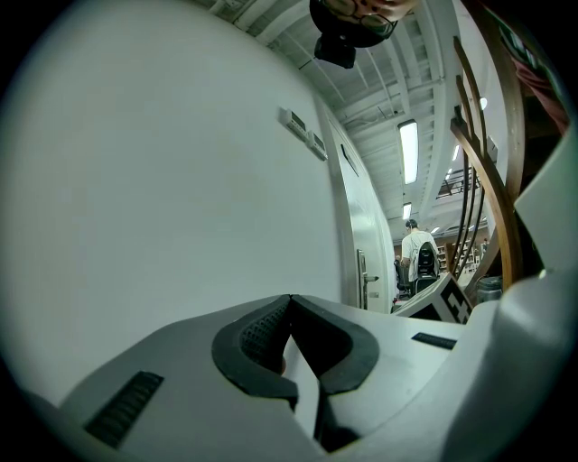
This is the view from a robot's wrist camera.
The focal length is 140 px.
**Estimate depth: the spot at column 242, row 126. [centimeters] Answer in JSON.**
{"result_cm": 21.0}

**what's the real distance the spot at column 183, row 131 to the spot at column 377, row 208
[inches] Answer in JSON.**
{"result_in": 73.0}

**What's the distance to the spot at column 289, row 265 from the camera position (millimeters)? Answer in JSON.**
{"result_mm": 230}

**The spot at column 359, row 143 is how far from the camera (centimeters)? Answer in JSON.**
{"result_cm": 151.4}

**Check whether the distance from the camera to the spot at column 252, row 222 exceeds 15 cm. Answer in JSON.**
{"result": true}

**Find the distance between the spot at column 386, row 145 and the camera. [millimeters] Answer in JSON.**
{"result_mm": 1443}

